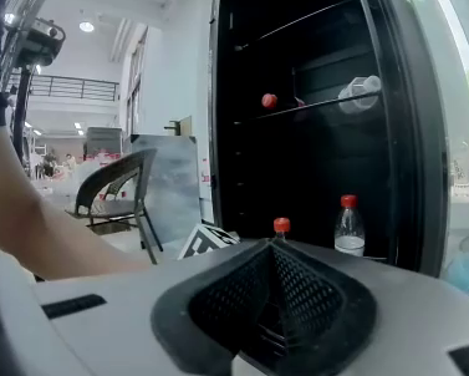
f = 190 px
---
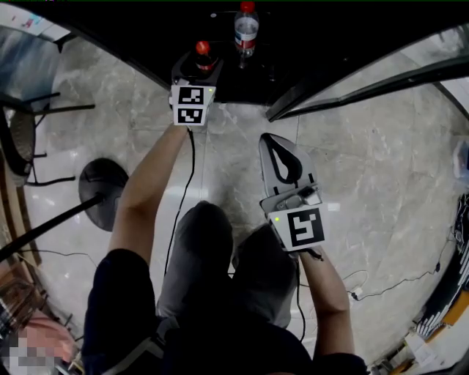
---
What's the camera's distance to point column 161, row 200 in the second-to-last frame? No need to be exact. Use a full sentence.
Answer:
The image puts point column 161, row 200 in the second-to-last frame at a depth of 5ft.
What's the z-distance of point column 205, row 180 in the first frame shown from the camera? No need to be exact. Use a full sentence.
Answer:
From the lens, point column 205, row 180 in the first frame shown is about 5ft away.
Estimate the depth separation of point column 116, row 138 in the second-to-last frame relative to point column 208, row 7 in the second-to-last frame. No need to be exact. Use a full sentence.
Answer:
From the viewpoint, point column 116, row 138 in the second-to-last frame is farther than point column 208, row 7 in the second-to-last frame by approximately 4ft.
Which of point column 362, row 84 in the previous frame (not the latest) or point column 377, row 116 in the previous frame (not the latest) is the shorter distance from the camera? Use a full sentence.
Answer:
Looking at point column 362, row 84 in the previous frame (not the latest) and point column 377, row 116 in the previous frame (not the latest), the camera sits closer to point column 362, row 84 in the previous frame (not the latest).
